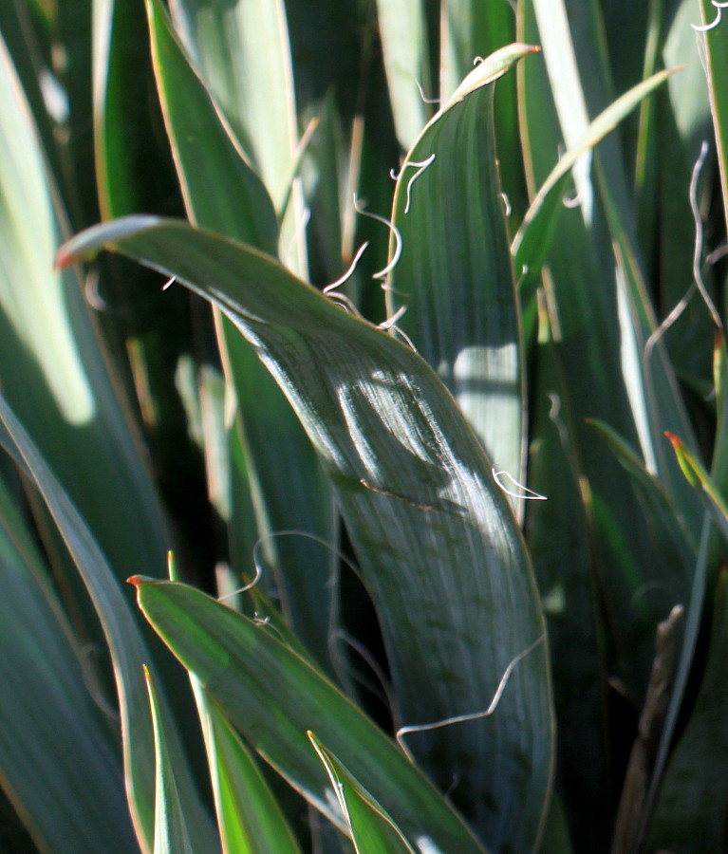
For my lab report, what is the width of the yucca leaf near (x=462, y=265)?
23 mm
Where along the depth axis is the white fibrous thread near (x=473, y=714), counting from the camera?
259 mm
